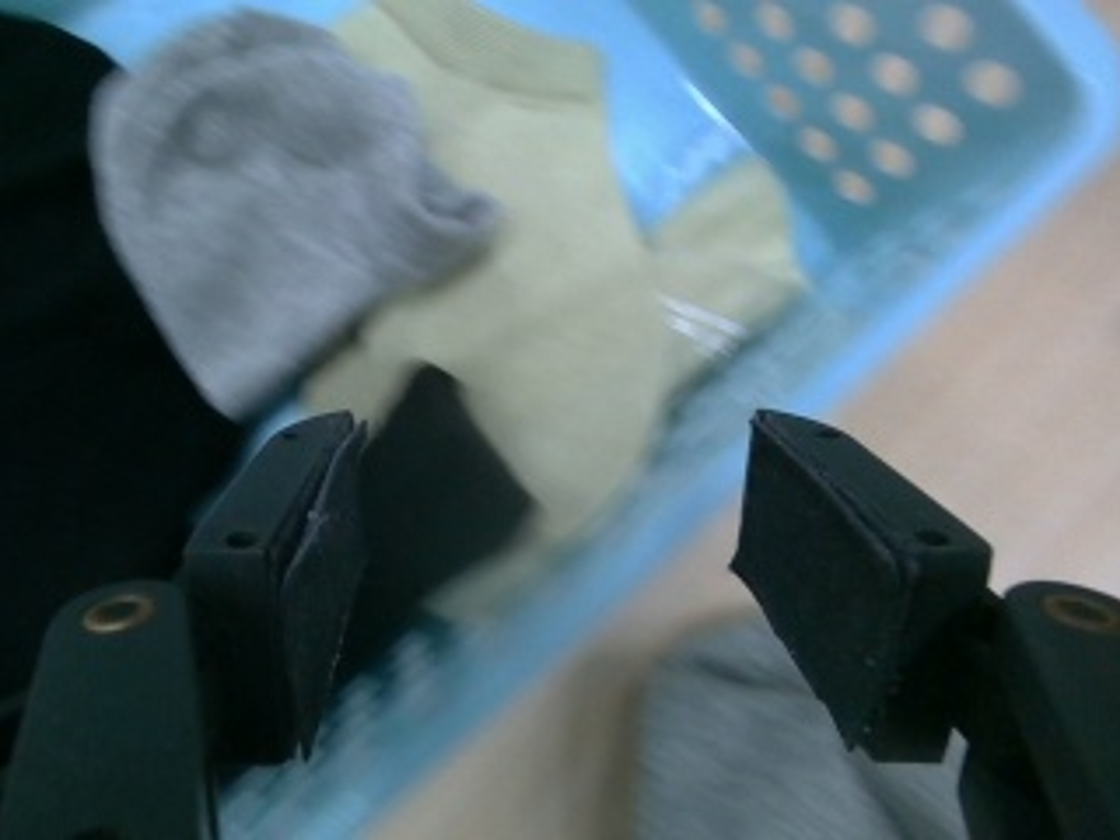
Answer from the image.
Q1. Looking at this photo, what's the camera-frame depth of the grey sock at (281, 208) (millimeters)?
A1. 177mm

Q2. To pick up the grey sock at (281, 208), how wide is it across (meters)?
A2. 0.075m

